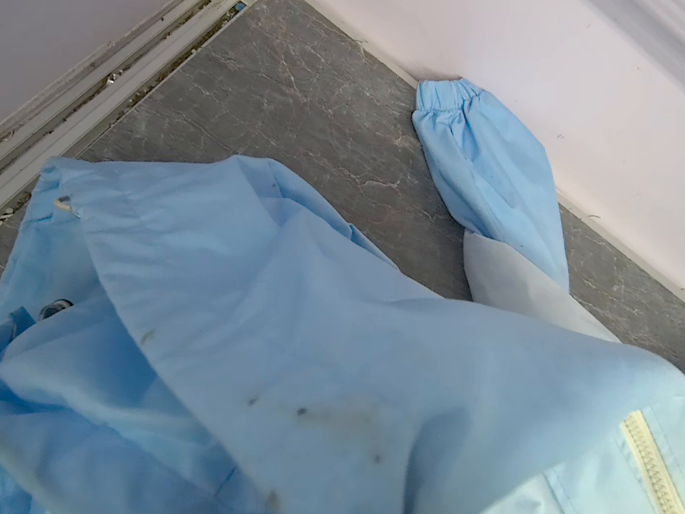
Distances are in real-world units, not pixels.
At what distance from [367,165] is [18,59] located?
0.932 ft

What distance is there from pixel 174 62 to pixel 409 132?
23.5 cm

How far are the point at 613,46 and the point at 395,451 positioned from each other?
0.482 m

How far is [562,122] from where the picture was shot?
1.686 ft

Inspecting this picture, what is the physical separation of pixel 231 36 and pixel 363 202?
194 mm

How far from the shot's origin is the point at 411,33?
1.690ft

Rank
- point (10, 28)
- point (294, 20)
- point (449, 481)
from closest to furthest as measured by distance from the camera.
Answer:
point (449, 481), point (10, 28), point (294, 20)

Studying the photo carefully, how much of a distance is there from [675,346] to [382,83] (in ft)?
1.392

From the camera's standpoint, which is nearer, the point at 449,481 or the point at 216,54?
the point at 449,481

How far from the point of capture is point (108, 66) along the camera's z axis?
17.38 inches

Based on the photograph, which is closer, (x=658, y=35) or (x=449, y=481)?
(x=449, y=481)

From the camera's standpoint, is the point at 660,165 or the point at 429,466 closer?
the point at 429,466

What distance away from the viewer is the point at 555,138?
53.0 cm

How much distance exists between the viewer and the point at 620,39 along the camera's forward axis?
1.409ft

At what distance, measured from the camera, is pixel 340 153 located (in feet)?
1.506

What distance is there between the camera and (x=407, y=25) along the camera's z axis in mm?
512

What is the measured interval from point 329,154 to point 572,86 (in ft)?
0.867

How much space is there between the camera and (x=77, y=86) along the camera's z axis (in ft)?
1.404

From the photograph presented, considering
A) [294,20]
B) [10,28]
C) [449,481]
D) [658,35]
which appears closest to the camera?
[449,481]

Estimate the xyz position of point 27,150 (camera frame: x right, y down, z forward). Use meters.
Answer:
(-0.242, -0.079, 0.393)

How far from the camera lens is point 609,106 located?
0.479 meters

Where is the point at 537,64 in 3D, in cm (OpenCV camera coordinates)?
(20.4, -18.7, 48.0)

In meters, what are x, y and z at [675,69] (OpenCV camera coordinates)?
(0.317, -0.166, 0.426)
